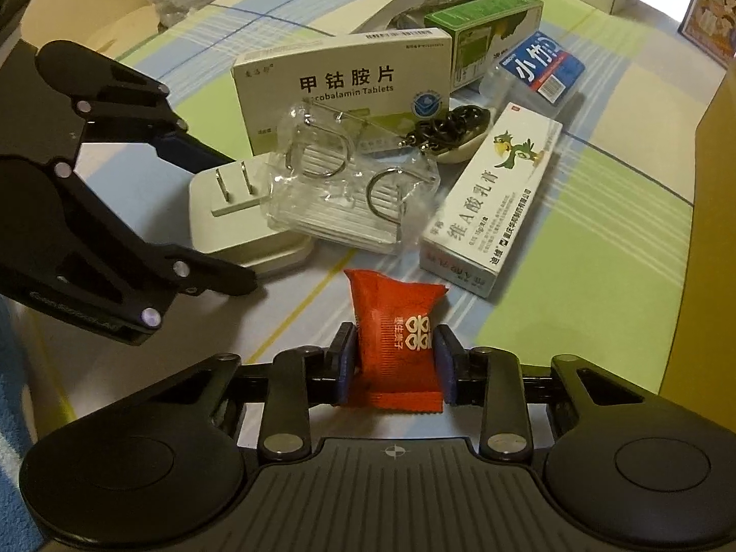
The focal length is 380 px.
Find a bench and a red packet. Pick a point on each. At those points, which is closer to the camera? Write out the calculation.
Bench: pixel (625, 246), depth ≈ 19.8 cm
Red packet: pixel (396, 338), depth ≈ 13.2 cm
Compare the depths: 13.2 < 19.8
Closer: red packet
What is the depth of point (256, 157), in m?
0.193
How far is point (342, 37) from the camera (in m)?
0.189
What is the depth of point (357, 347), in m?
0.132
